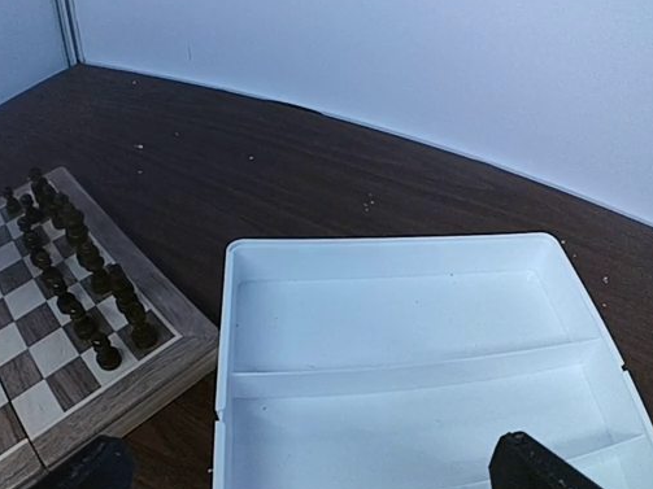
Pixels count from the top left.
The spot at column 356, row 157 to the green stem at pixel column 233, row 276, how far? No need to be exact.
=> green stem not visible
Where in the image can you see a white tray?
=> column 403, row 314
Estimate the distance that separates the spot at column 561, row 427 and the spot at column 57, row 14. No need to be exact.
=> 96 cm
What depth would a depth sensor at the camera report for the spot at column 148, row 202? No need to be exact.
=> 40 cm
